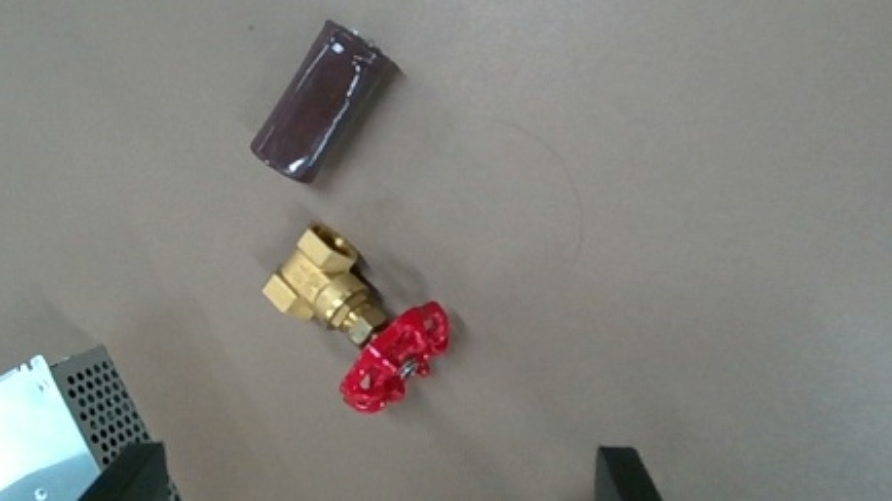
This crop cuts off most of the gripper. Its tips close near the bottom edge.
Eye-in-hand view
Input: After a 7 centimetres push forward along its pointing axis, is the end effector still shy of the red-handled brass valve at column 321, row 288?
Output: yes
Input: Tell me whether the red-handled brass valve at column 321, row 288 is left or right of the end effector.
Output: left
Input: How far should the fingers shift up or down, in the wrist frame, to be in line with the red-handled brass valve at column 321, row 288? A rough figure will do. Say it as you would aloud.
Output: one centimetre up
